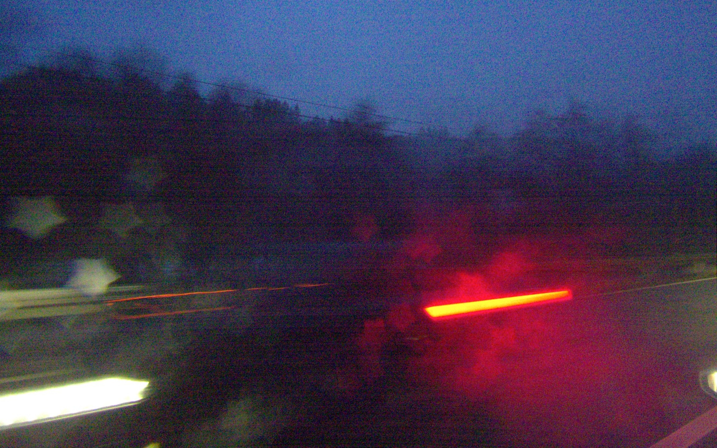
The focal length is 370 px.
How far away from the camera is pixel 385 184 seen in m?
27.8

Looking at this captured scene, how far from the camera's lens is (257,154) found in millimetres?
34392

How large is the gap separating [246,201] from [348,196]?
1402cm

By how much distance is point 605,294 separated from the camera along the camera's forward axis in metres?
7.99

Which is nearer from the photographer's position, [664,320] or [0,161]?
[664,320]

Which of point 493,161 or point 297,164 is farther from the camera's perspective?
point 493,161

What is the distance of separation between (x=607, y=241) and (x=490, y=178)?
1699cm

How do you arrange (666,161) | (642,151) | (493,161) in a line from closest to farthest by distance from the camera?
(666,161)
(642,151)
(493,161)

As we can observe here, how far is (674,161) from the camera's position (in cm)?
2425

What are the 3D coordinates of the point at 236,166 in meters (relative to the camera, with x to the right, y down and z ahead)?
(-11.15, -5.18, 32.87)

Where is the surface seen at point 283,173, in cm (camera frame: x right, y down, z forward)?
(-735, -489, 3502)

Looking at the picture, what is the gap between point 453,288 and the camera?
3120 millimetres

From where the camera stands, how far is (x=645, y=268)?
38.1 ft

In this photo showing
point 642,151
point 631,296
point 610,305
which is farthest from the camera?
point 642,151

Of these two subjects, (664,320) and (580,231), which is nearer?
(664,320)

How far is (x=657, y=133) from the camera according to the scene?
46762mm

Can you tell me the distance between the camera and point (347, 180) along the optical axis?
28.0 metres

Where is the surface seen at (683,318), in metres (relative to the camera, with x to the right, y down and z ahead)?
(5.21, 1.43, 5.95)

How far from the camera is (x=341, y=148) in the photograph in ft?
91.2

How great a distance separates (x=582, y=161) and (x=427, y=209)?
20945mm

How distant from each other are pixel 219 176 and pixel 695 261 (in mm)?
29632

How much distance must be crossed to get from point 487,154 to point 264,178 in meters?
34.4

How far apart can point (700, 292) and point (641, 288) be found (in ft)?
3.58
